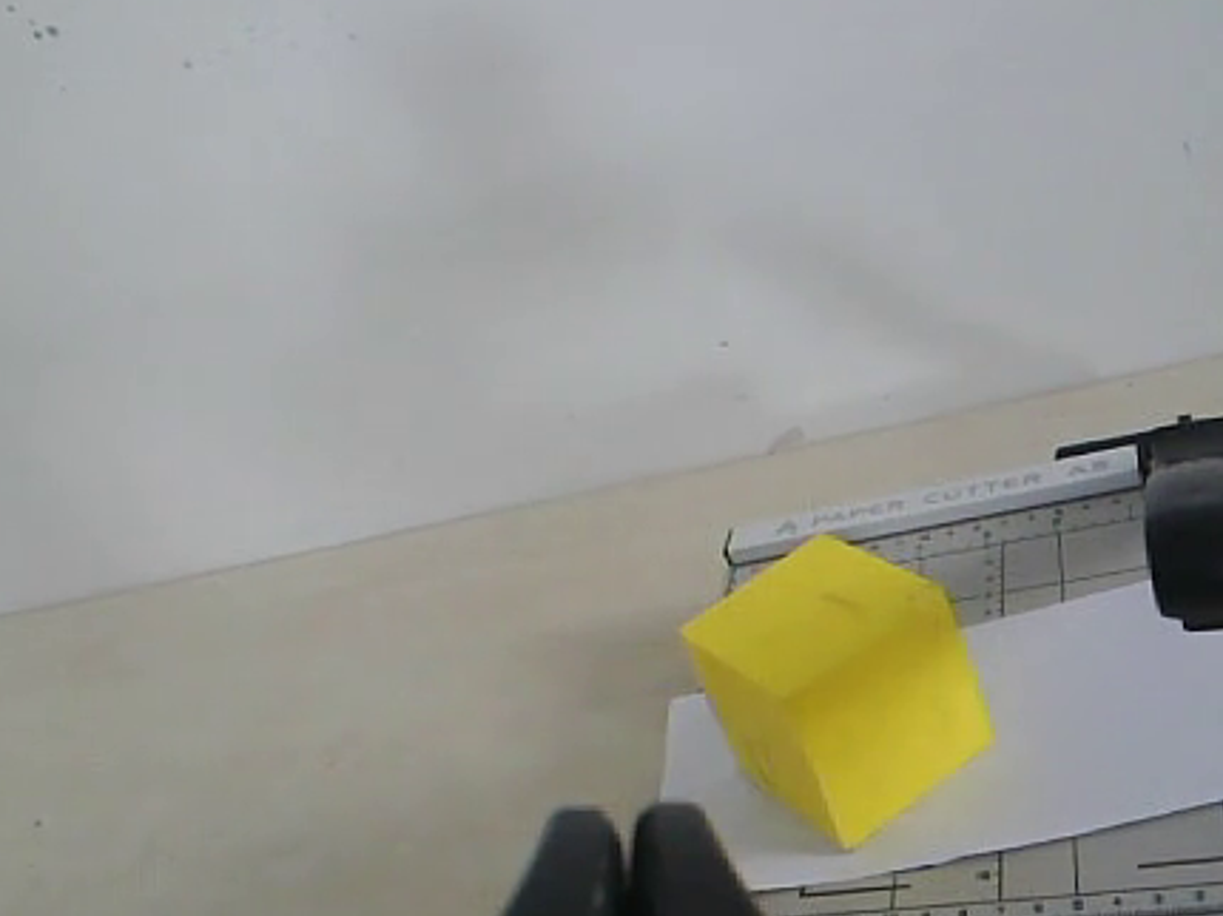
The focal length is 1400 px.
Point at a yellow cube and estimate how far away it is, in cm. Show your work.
Pixel: (837, 669)
Endpoints: (770, 570), (920, 792)
Size in the image = √((920 − 770)² + (792 − 570)²) = 268 px
True size ≈ 8.1 cm
Distance from the camera = focal length × true size / size in the image = 1400 × 8.1 / 268 = 42.3 cm
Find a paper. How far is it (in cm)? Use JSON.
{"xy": [1133, 718], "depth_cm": 41.4}
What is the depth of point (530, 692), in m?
0.63
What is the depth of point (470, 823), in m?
0.57
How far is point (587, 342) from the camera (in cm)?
72.5
